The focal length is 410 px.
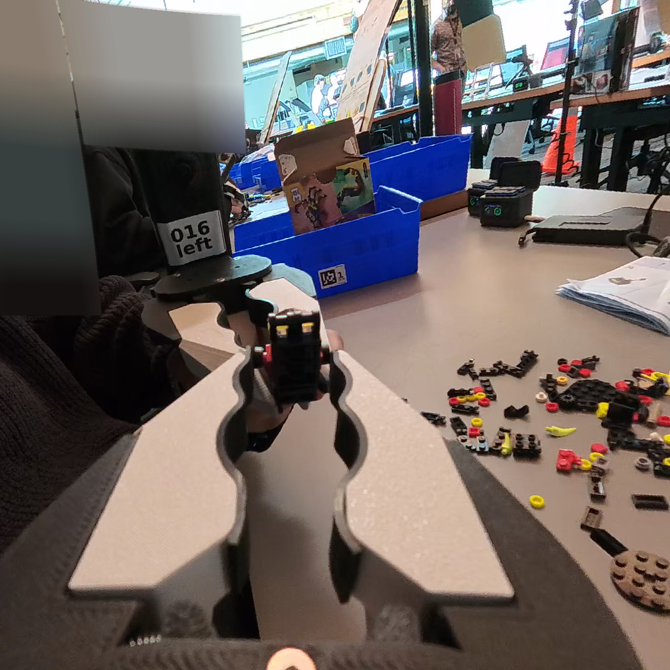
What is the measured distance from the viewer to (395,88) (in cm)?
509.5

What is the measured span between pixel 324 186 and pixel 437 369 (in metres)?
0.403

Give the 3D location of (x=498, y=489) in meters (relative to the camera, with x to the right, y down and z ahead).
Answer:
(0.031, 0.031, 0.081)

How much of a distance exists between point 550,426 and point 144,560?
334mm

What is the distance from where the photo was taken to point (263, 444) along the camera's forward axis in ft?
0.916

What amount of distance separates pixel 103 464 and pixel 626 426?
0.346 meters

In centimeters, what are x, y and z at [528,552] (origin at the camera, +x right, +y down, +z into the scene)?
(3.2, 3.7, 6.8)

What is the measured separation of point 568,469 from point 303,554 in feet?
0.609

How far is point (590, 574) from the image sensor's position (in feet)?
0.728

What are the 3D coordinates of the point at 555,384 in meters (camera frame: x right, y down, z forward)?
(0.183, 0.046, 0.369)

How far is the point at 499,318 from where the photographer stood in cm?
49.7

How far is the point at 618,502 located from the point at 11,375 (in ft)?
1.303

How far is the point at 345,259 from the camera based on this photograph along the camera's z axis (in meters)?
0.637

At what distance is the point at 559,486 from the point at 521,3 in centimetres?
682.6

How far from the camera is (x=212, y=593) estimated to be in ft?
0.209

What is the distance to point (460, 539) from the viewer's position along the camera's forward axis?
69 millimetres

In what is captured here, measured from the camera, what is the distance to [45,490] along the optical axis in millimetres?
223

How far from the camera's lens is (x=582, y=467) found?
0.285m
